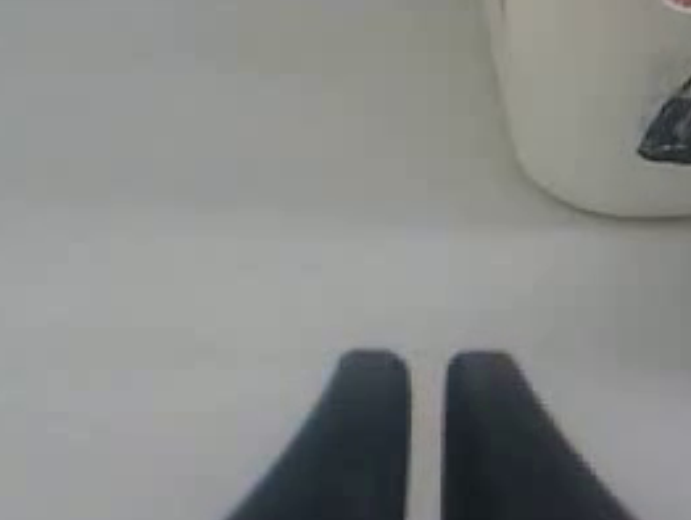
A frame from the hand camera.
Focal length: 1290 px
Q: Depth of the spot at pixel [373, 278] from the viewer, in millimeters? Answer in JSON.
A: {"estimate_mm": 461}
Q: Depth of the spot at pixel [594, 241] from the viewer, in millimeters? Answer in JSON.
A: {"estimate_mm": 474}
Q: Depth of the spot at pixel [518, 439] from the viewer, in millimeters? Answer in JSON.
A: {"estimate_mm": 97}
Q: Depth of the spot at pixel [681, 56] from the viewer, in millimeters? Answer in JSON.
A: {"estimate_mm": 432}
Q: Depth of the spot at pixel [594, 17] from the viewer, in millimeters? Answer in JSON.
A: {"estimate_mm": 429}
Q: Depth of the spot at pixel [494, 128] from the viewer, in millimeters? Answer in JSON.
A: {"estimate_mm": 544}
